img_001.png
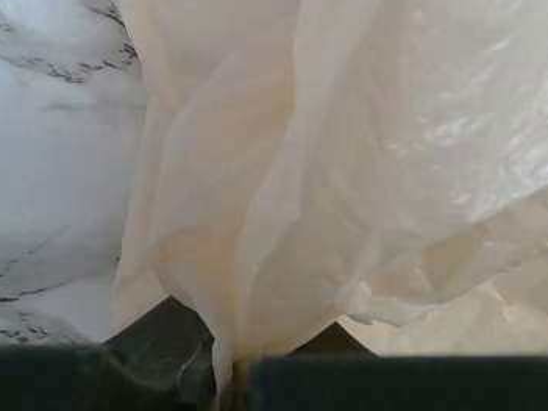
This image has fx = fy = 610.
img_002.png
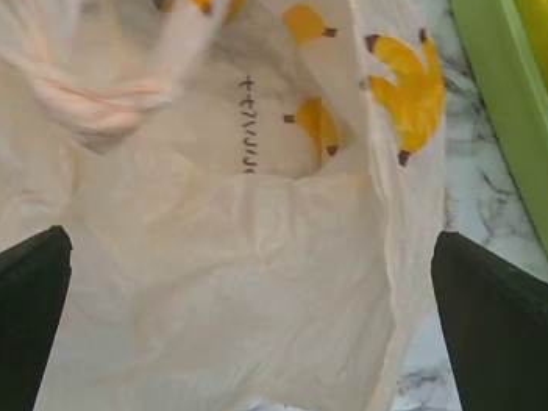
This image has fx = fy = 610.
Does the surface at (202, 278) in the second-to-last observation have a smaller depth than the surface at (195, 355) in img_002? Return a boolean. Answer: True
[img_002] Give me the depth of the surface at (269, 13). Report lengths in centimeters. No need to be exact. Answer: 39
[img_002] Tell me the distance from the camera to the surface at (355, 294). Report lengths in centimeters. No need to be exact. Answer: 31
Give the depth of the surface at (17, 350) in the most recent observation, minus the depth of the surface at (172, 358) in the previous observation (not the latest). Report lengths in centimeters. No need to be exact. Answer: 5
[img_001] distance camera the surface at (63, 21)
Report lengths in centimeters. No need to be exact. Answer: 19
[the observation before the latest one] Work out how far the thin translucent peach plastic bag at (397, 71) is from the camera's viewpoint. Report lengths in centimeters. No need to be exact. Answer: 12
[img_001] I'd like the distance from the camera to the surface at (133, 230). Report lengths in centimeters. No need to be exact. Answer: 21
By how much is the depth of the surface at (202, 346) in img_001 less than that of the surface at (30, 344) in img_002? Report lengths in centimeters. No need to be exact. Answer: 5
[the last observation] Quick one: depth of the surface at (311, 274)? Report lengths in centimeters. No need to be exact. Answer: 31
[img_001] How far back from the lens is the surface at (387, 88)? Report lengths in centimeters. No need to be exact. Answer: 12
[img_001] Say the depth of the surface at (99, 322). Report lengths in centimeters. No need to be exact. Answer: 21
